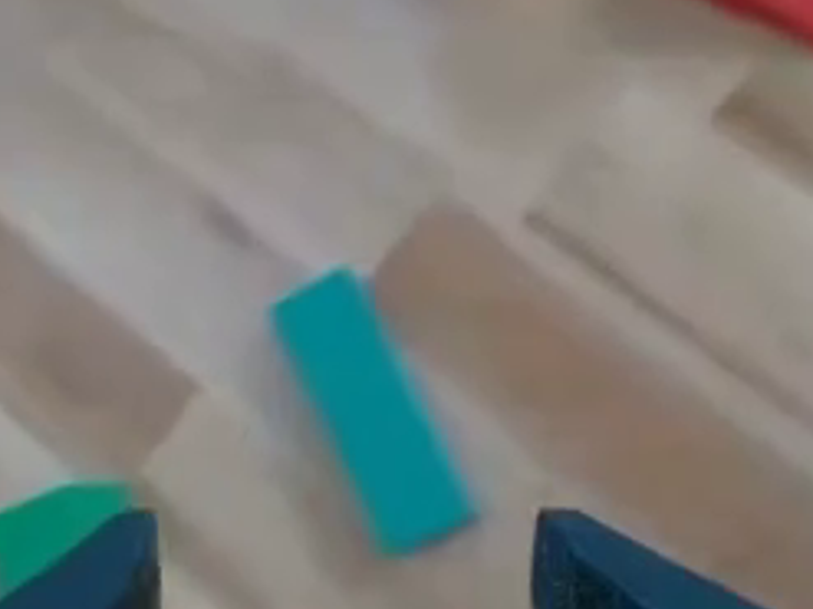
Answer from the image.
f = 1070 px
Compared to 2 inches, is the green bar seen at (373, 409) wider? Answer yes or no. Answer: no
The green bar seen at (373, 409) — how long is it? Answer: 2.9 inches
